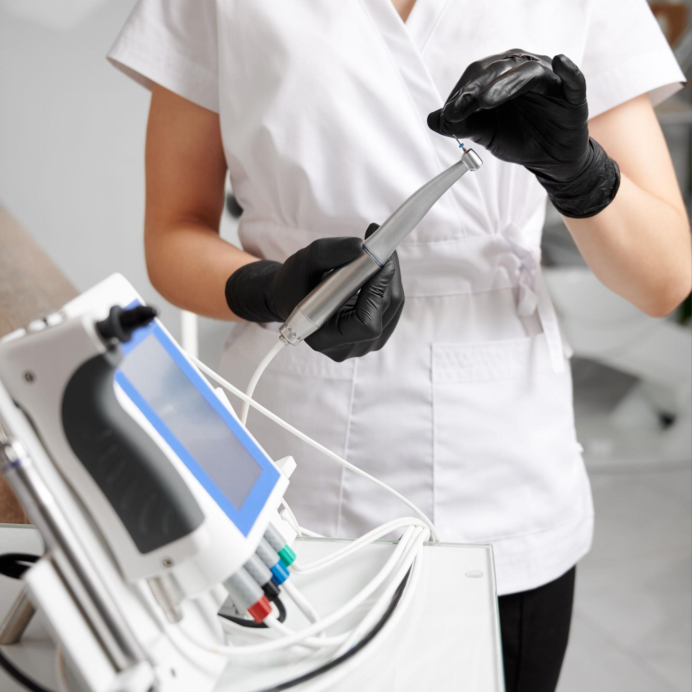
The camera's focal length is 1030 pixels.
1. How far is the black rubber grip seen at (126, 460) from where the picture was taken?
~22.3 inches
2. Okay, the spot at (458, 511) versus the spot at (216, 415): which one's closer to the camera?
the spot at (216, 415)
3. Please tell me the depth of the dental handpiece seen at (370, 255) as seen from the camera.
~29.6 inches
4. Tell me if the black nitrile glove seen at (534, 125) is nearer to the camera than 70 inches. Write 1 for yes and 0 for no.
1
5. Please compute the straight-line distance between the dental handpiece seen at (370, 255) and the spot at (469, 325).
~8.8 inches
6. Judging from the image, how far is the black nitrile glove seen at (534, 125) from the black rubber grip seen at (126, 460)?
~17.9 inches
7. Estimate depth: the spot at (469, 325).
~37.3 inches
